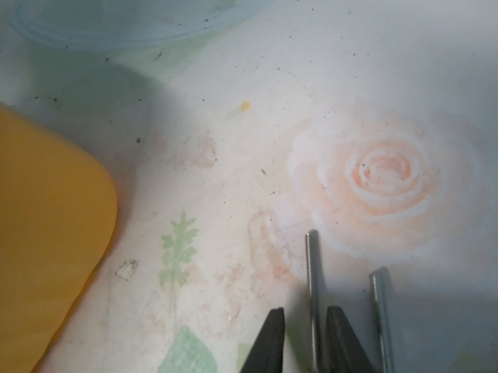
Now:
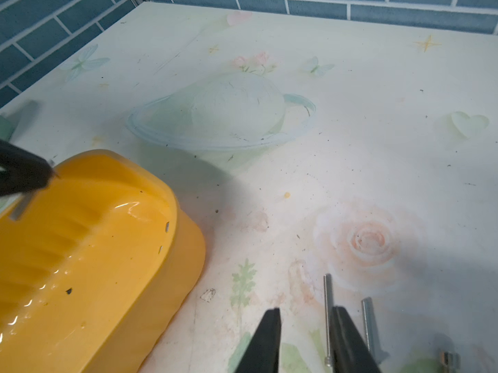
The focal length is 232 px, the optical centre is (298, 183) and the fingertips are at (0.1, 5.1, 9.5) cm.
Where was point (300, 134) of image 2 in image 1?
[266, 5]
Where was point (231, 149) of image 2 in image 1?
[160, 41]
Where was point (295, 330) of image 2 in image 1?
[259, 322]
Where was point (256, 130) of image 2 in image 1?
[196, 8]
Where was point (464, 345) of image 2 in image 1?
out of view
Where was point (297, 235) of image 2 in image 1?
[262, 170]
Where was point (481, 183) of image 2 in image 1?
out of view
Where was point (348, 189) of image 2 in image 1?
[347, 87]
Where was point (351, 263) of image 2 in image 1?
[353, 211]
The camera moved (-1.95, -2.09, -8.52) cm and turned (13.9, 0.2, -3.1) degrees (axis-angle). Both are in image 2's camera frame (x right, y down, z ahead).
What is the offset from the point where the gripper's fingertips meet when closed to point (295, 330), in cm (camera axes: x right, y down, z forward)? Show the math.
Match in image 1: (259, 322)
Lens distortion: small
Without the rotation = (259, 322) rotated by (-13.9, -0.2, 3.1) degrees = (239, 411)
Disparity in y = 411 − 330 = 81 px
Pixels from centre = 411 − 183 = 228 px
Depth = (focal length × move down − pixels from centre × move ahead) / disparity = (232 × (-2.09) − 228 × (-8.52)) / 81 = (-484.88 − (-1942.56)) / 81 = 1457.68 / 81 = 18.0 cm
Right of the camera ≈ -0.2 cm
Down from the camera ≈ 10.6 cm
From the fingertips = (right, down, depth) − fingertips = (-0.2, 10.6, 18.0) − (0.1, 5.1, 9.5) = (-0.3, 5.5, 8.5) cm
Between the fingers? no
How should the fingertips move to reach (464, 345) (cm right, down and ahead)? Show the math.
Match in image 1: out of view, so can't triangulate
Depth by eye ≈ 15.2 cm
Right of the camera ≈ 10.9 cm
Down from the camera ≈ 9.9 cm
From the fingertips = (right, down, depth) − fingertips = (10.9, 9.9, 15.2) − (0.1, 5.1, 9.5) = (10.8, 4.8, 5.7) cm
Between the fingers? no
